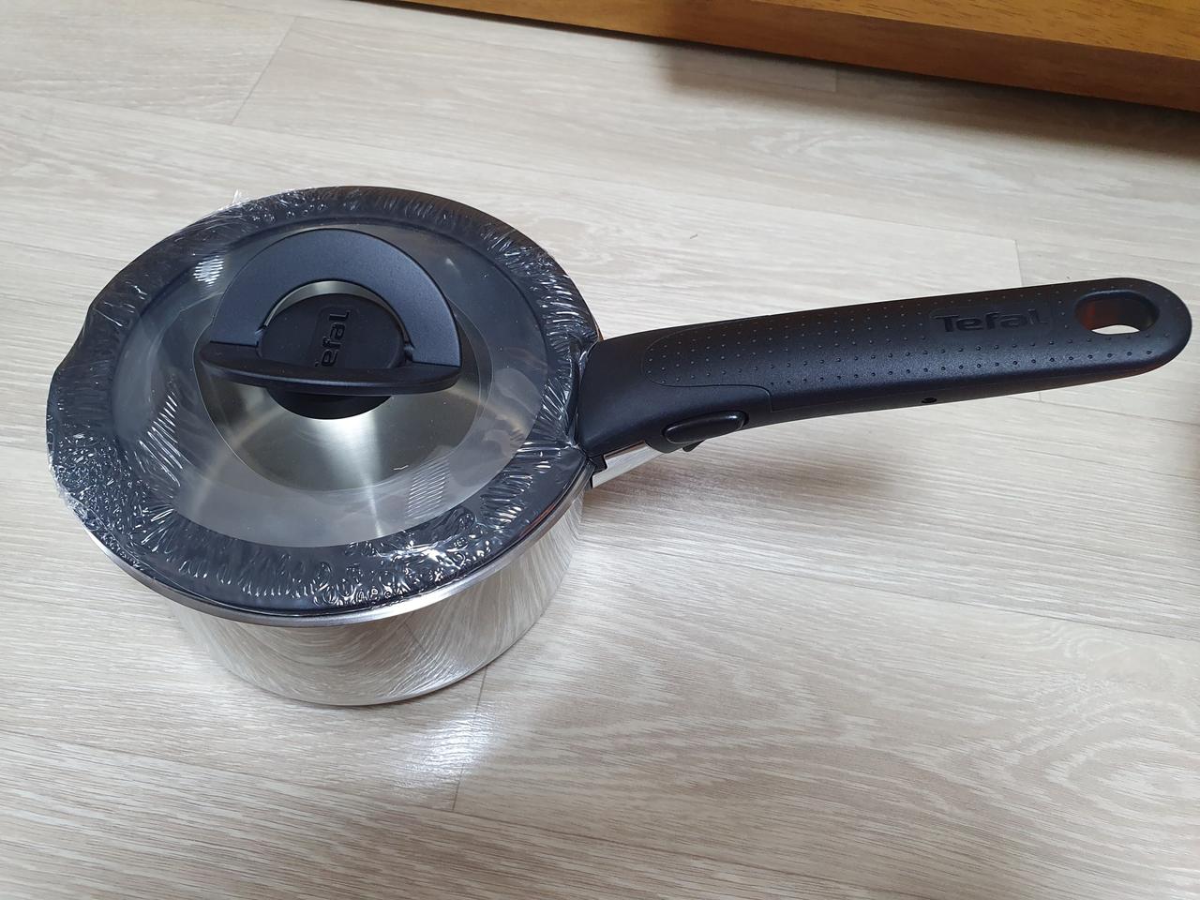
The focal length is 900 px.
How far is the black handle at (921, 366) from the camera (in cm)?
28.7
